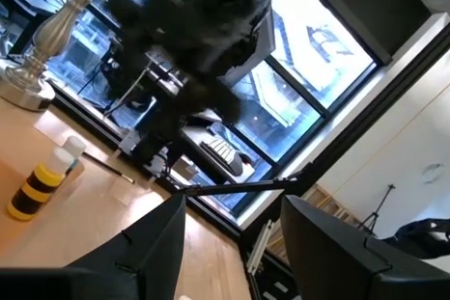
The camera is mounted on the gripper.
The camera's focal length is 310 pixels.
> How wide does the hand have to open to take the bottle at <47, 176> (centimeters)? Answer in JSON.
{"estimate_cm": 3.3}
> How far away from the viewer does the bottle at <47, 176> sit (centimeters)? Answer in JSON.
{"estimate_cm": 37.1}
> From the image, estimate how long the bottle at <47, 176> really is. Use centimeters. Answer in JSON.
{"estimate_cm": 10.6}
